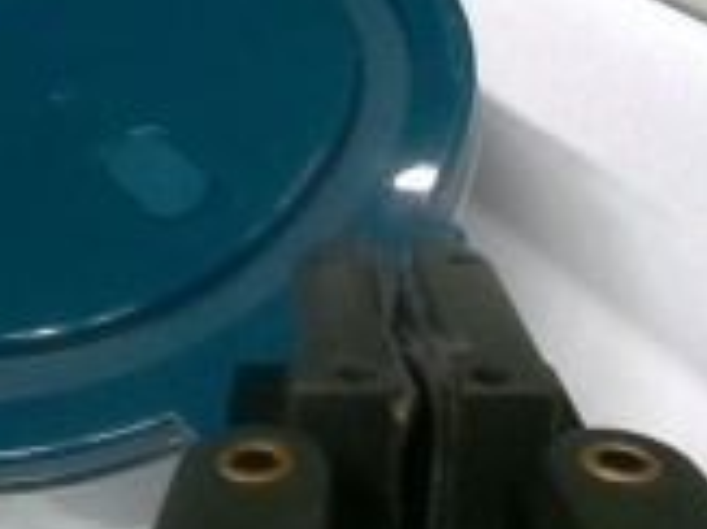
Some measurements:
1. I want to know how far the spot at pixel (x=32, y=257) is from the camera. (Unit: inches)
It's 5.6 inches away.
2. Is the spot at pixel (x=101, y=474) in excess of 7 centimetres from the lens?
yep
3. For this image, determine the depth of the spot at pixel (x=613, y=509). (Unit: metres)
That's 0.066 metres.
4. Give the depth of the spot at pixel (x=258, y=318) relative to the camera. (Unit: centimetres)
12.2 centimetres from the camera.
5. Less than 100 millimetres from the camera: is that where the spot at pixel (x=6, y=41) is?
nope
